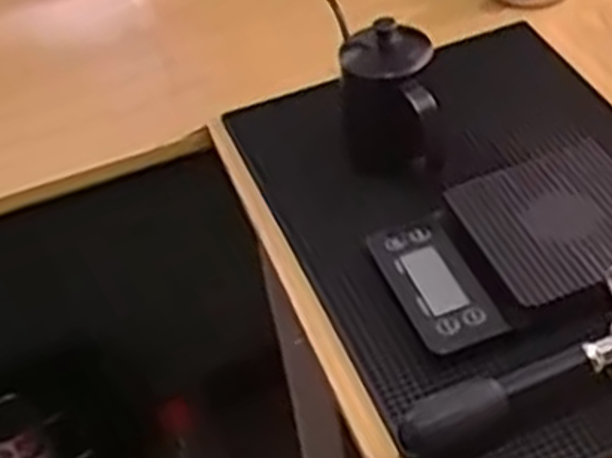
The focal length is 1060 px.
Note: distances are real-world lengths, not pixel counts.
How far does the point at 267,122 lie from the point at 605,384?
1.345 feet

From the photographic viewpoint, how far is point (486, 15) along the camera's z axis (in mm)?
997

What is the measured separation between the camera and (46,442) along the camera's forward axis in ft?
4.89

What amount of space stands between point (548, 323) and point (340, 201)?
0.858 feet

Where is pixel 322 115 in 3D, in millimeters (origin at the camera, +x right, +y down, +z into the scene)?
(15, -99, 918)

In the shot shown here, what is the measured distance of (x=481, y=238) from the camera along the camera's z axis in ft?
2.40

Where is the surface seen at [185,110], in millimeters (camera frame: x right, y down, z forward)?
(-102, -102, 920)

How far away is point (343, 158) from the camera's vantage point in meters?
0.90

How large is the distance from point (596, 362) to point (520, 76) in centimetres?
38.0

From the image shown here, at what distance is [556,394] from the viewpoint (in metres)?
0.64

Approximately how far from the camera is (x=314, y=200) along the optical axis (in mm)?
897

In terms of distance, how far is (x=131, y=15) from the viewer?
1078mm

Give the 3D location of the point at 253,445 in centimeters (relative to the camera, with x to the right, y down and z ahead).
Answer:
(-7.5, 32.4, 160.7)

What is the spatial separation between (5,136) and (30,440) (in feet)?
1.77

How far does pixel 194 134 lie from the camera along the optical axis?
3.044ft

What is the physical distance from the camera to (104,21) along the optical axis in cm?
107.7
